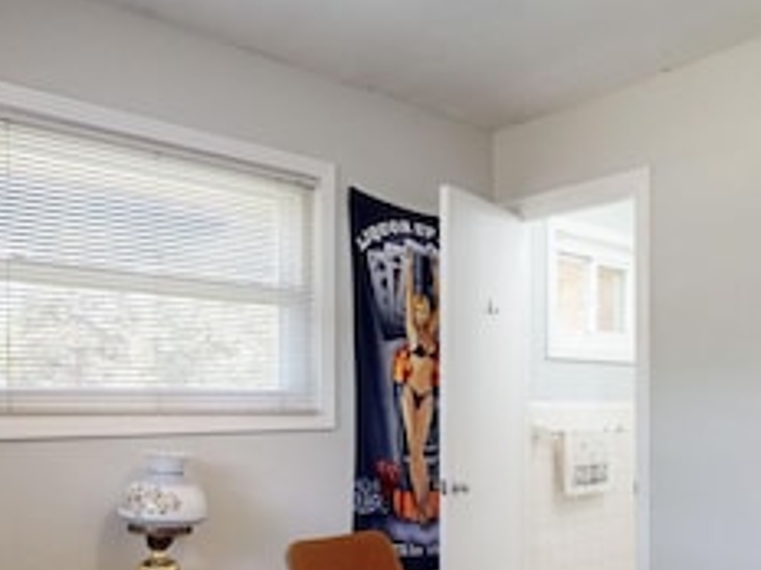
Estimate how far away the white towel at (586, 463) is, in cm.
393.2
